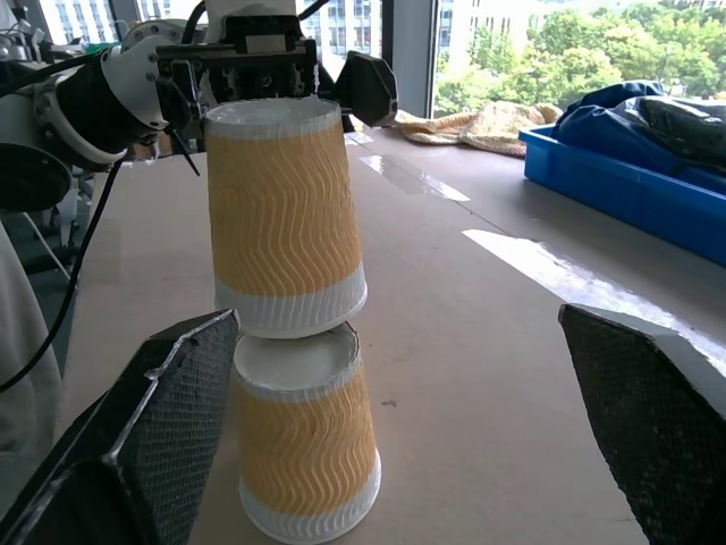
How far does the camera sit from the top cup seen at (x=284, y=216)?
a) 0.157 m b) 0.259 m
a
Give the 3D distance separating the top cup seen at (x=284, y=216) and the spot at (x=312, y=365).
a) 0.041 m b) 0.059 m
b
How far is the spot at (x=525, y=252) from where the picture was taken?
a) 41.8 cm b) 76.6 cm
a
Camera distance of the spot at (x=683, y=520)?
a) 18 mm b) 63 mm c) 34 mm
b
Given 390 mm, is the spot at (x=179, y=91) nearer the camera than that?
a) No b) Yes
b
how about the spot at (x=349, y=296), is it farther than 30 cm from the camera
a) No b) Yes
a
